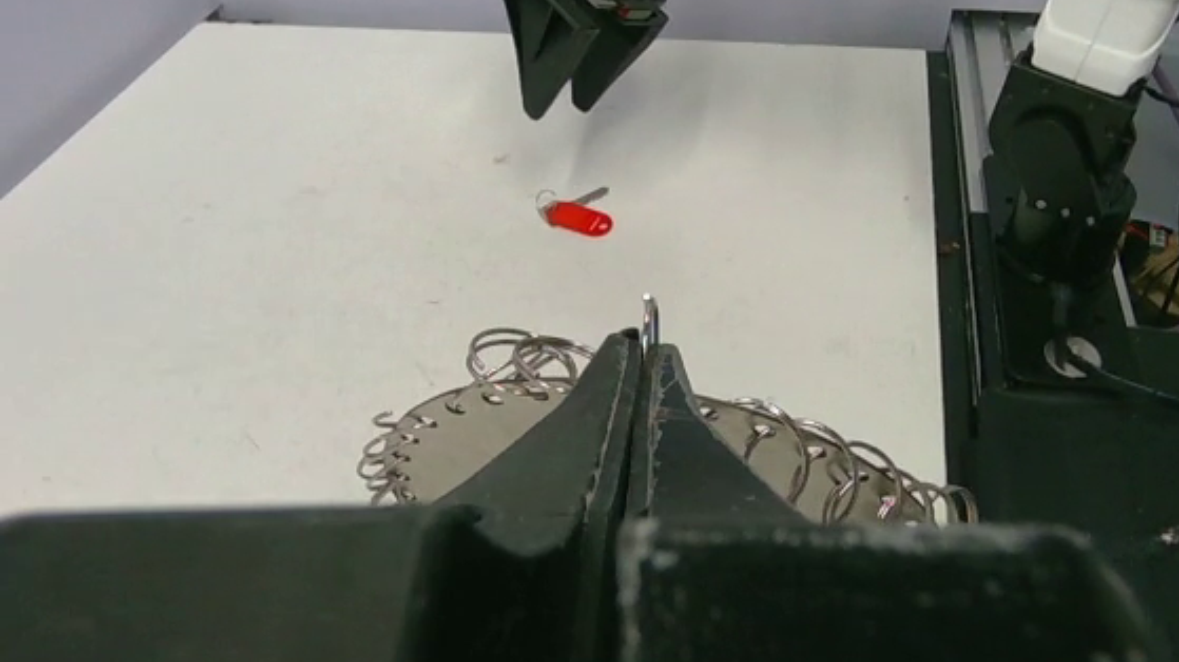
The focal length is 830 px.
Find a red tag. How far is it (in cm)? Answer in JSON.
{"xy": [570, 216], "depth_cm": 57.0}
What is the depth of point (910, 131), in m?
0.622
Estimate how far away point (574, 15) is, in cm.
48.2
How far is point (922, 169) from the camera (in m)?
0.589
